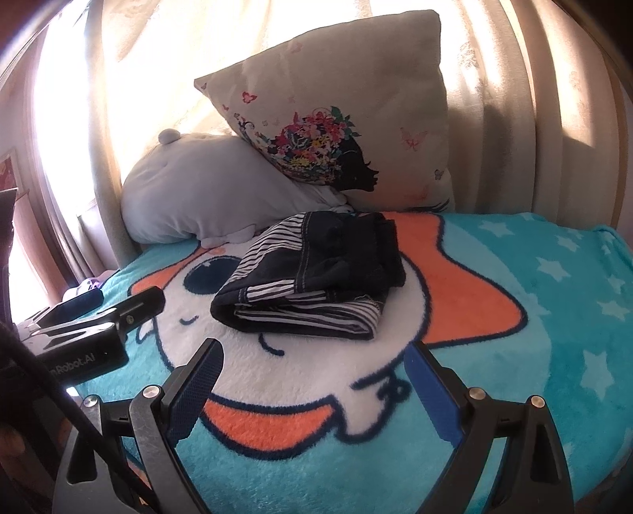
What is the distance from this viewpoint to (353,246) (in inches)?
9.01

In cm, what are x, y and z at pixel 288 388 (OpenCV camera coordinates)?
(-1.8, 8.6, 16.5)

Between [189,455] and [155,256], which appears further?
[155,256]

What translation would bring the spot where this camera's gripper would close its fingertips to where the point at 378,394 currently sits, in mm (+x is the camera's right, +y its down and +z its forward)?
(44, 46, 18)

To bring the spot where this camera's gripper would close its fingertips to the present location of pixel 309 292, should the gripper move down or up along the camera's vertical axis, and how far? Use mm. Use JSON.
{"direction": "up", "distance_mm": 21}

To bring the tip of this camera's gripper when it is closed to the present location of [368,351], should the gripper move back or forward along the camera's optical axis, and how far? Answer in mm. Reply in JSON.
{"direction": "forward", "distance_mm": 48}

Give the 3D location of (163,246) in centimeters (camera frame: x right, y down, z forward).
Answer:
(-30.5, -5.5, 43.1)

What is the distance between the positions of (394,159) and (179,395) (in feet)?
1.12

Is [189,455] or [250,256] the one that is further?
[250,256]

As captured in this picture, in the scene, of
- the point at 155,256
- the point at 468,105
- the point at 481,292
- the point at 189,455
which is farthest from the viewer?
the point at 155,256

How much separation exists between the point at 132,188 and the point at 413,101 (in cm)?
51.4

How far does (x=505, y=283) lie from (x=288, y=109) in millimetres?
341

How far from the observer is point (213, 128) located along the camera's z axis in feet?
1.37

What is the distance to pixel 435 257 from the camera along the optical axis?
0.865ft

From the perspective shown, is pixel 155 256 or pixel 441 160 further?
pixel 155 256

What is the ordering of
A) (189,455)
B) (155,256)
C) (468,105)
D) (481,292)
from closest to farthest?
(189,455), (481,292), (468,105), (155,256)

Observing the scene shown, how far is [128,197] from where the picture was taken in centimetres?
38.2

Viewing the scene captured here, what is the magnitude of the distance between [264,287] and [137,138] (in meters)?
0.49

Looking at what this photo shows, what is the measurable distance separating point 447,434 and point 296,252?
8.37 inches

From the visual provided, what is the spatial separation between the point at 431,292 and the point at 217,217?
0.33 metres

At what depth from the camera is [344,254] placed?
0.23m

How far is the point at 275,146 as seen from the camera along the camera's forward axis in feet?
1.08

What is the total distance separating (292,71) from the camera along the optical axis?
0.23 metres

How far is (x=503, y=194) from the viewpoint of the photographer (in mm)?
329

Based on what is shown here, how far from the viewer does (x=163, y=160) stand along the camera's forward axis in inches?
13.71

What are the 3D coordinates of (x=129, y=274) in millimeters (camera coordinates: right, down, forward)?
(-332, 3, 350)

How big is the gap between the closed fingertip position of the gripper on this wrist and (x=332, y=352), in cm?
6.2
